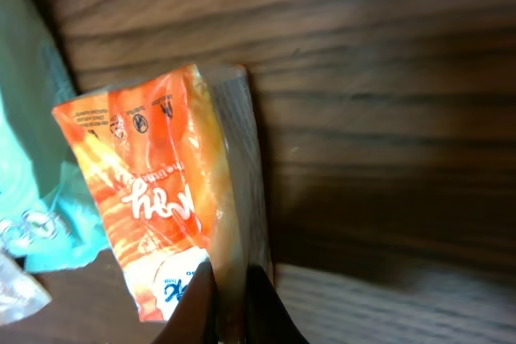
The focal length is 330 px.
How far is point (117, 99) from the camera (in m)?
0.087
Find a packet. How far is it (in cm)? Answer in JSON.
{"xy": [161, 134], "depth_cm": 8.4}
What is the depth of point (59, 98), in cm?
11.7
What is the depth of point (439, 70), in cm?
6.9
